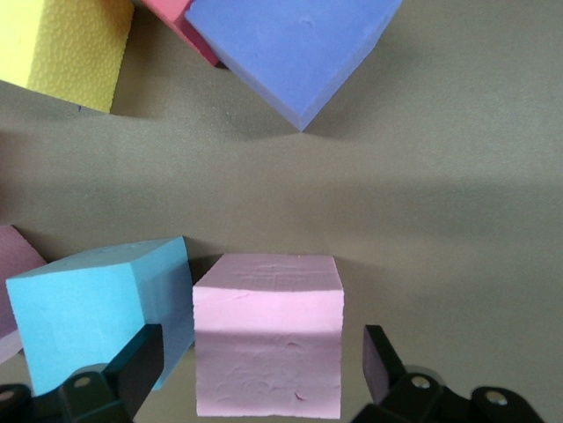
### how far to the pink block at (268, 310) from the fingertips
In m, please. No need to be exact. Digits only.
0.03

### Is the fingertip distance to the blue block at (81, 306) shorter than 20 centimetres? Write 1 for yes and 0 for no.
1

